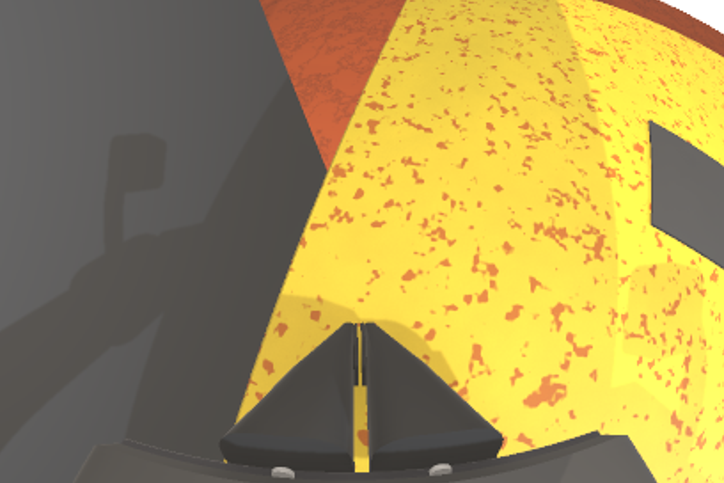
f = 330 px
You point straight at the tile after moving 8.0 inches right and 2.2 inches up.
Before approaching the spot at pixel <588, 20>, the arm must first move 8.9 inches right and 7.9 inches up.
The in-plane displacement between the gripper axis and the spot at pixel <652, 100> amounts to 8.7 inches right and 4.7 inches up.
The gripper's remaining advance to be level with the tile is 0.6 inches.
